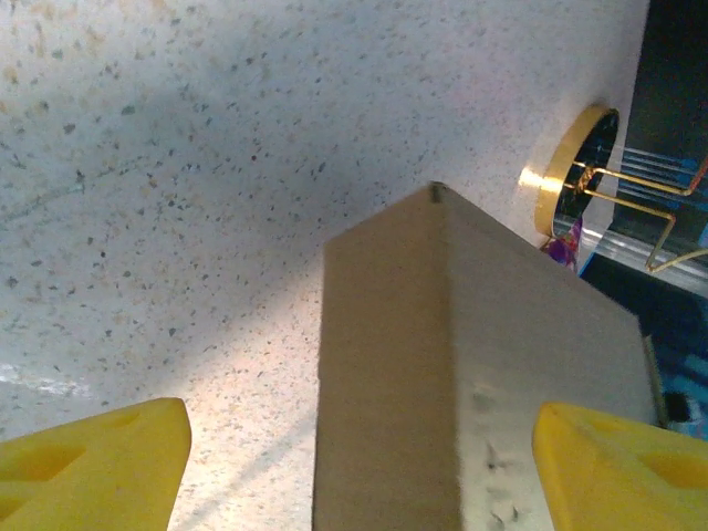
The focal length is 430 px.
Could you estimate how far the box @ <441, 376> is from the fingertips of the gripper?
around 3.2 cm
